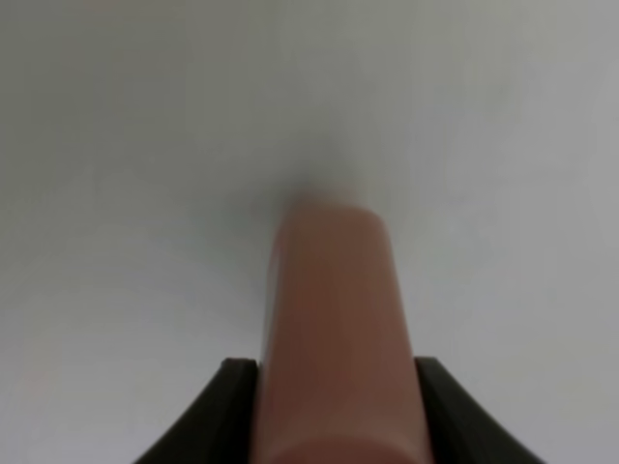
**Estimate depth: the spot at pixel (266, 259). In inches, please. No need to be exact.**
6 inches

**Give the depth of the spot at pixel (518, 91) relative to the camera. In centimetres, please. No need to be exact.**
15 centimetres

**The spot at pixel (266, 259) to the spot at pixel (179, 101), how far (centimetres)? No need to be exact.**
5 centimetres

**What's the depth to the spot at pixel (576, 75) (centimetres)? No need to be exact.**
15 centimetres

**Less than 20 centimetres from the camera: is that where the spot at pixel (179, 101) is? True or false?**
True

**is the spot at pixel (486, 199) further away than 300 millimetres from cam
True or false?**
False

